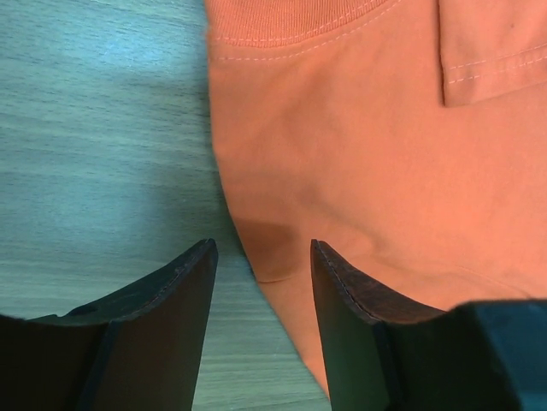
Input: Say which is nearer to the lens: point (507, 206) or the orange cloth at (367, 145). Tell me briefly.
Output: That's the orange cloth at (367, 145).
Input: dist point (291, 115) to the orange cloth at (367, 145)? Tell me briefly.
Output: Around 0.040 m.
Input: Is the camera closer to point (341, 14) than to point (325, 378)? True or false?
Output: True.
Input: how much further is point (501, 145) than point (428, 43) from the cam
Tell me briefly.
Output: The gap is 0.027 m.
